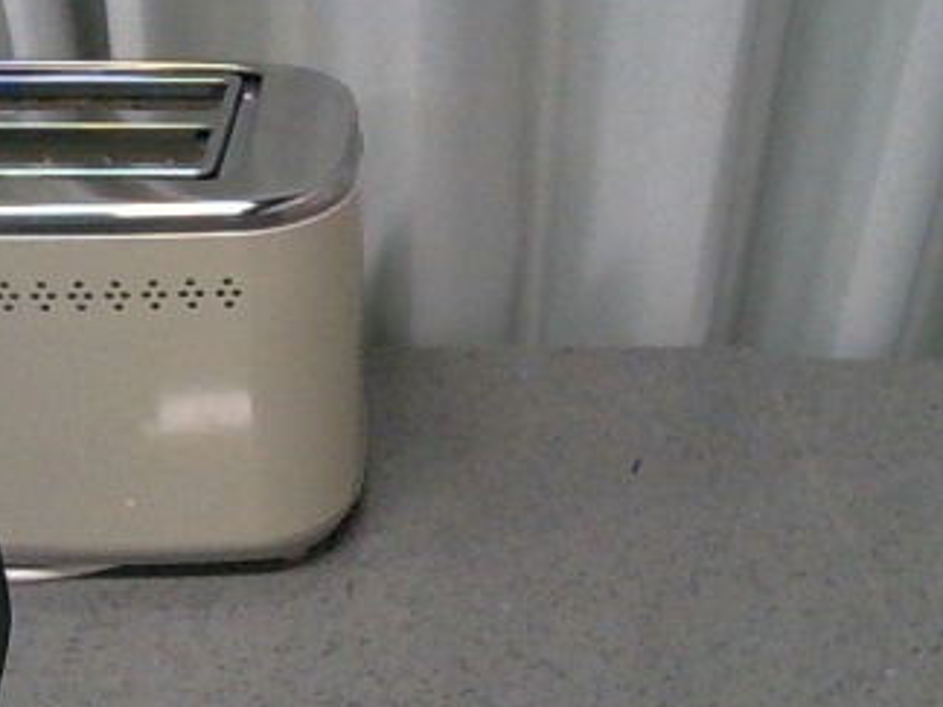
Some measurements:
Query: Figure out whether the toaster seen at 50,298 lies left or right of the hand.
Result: Left
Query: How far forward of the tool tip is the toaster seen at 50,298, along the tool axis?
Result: 29.1 centimetres
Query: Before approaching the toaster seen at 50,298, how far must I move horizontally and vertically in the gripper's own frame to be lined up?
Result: 12.3 centimetres left, 13.7 centimetres down
